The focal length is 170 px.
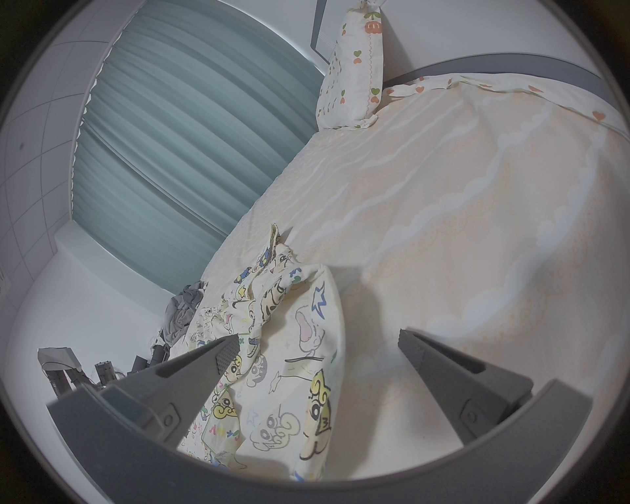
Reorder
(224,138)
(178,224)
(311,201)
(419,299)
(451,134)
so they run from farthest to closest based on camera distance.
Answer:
(178,224)
(224,138)
(311,201)
(451,134)
(419,299)

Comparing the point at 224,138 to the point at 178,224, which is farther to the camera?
the point at 178,224

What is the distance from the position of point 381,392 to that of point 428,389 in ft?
0.09

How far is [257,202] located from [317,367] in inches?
44.39

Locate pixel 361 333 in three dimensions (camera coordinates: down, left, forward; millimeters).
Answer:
(56, -32, 108)

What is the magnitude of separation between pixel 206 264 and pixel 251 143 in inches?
59.19

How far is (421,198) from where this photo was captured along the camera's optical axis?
13.0cm

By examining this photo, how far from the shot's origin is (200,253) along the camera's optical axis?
178.5 cm

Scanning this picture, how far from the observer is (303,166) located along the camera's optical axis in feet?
1.86

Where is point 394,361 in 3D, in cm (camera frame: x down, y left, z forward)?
(6.3, -4.6, 8.1)

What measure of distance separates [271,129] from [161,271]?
2.33 metres

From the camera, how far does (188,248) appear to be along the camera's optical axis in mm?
1728

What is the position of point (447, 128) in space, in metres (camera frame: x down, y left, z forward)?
(-0.154, -0.165, 0.148)

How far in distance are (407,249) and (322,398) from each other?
112mm

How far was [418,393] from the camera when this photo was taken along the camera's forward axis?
6.2 centimetres

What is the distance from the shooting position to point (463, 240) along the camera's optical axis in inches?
3.43

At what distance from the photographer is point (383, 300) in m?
0.11

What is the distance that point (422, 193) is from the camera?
0.13m

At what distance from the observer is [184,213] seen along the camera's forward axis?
1456 mm

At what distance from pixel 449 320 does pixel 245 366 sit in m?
0.20

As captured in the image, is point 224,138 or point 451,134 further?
point 224,138

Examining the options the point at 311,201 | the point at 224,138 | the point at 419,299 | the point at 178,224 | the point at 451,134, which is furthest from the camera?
the point at 178,224

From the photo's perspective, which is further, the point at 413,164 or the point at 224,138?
the point at 224,138
